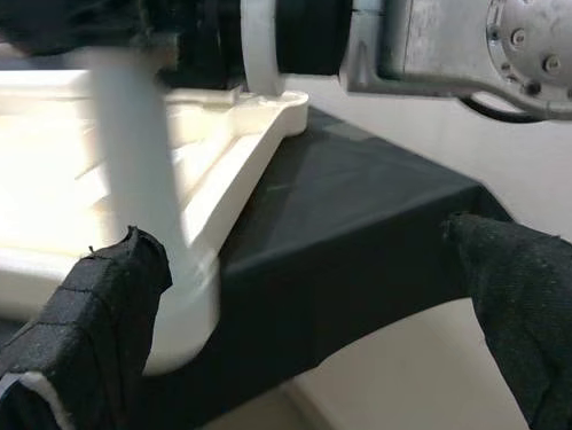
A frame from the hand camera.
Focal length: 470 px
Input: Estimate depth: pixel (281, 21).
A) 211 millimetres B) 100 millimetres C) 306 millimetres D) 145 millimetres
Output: D
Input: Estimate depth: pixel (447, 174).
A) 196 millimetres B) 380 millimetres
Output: B
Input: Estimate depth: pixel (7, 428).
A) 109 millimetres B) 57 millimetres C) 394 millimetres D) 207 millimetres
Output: B
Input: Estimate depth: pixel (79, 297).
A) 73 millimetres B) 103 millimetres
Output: A
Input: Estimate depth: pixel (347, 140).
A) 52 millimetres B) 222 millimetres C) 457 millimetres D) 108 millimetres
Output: C
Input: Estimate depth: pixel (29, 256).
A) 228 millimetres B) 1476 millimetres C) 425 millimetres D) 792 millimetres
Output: A
